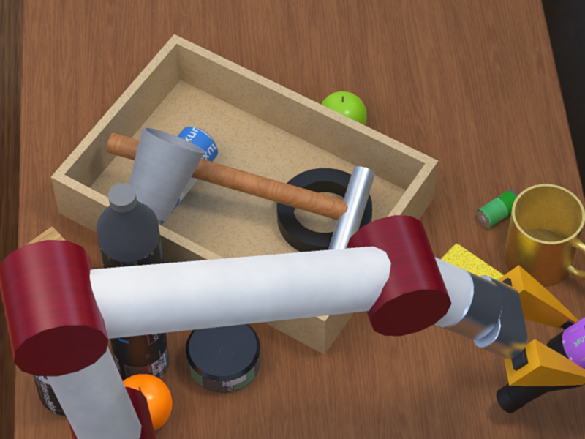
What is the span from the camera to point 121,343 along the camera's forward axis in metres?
1.793

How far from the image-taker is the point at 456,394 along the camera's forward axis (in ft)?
6.107

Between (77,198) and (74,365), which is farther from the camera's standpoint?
(77,198)

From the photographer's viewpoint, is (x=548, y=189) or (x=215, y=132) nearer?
(x=548, y=189)

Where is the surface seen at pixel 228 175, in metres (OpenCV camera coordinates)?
(-0.076, -0.052, 1.943)

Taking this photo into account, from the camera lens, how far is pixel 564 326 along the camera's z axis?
5.821 ft

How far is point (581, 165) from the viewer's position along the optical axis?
2660 millimetres

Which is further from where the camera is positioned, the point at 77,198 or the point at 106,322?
the point at 77,198

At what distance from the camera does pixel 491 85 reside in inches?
83.18

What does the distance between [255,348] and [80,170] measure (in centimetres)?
32.2

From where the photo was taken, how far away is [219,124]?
207.9 cm

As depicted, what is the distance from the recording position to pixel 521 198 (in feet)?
6.267

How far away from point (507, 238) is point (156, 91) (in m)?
0.484

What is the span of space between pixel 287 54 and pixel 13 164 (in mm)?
987

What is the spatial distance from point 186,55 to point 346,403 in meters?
0.505

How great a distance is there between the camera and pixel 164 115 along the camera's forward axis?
6.852 ft

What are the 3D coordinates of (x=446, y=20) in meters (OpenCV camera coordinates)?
(0.204, -0.263, 2.176)
